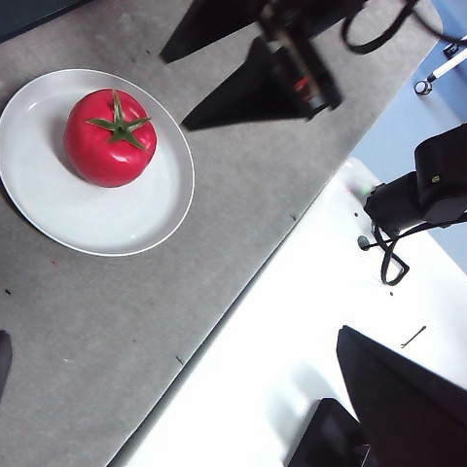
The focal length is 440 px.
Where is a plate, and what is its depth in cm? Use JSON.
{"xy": [122, 221], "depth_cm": 41.4}
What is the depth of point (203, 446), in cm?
38.6
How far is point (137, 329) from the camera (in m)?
0.392
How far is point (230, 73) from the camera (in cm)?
54.2
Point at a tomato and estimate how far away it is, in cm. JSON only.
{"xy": [111, 140], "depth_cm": 36.8}
